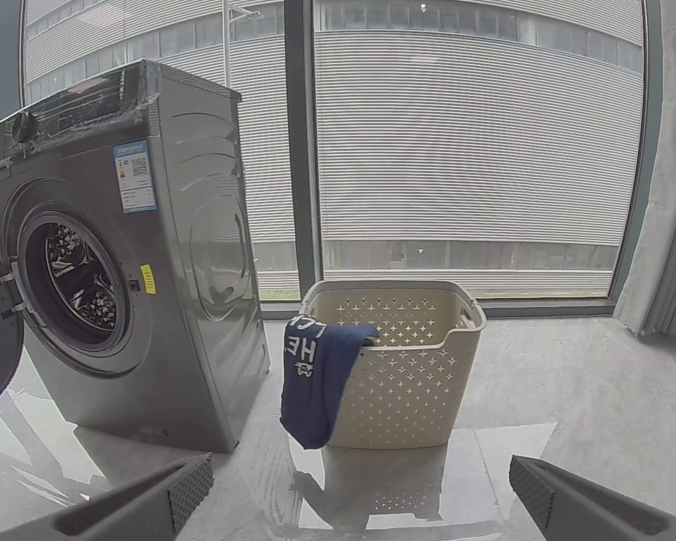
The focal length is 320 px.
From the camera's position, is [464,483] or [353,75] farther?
[353,75]

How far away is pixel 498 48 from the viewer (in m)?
0.983

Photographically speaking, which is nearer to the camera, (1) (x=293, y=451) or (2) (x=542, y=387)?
(1) (x=293, y=451)

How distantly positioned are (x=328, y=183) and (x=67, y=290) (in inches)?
36.79

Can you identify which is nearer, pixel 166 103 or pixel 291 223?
pixel 166 103

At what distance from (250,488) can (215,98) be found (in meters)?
0.862

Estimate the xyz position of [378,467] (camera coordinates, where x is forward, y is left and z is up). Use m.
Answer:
(0.656, -0.092, -0.456)

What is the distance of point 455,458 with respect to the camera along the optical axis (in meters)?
0.659

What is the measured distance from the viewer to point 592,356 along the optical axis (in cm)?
96.6

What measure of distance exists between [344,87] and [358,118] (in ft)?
0.401

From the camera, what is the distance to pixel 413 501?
0.563 m

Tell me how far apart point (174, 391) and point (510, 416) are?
0.858m

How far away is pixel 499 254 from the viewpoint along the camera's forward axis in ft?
4.156

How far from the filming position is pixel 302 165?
41.39 inches

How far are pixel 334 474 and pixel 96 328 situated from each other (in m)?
0.674

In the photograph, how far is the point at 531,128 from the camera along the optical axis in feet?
3.536

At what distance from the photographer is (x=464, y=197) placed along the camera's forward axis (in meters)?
1.195

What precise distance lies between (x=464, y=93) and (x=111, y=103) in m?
1.110

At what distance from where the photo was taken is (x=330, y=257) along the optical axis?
4.299 ft

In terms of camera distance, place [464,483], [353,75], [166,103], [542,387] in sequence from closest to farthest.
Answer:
[166,103]
[464,483]
[542,387]
[353,75]

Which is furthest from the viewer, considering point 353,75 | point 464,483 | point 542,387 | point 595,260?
point 595,260

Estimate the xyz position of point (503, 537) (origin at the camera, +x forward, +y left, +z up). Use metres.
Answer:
(0.456, -0.326, -0.524)

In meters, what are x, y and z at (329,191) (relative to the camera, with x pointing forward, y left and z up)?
(1.216, 0.033, 0.305)
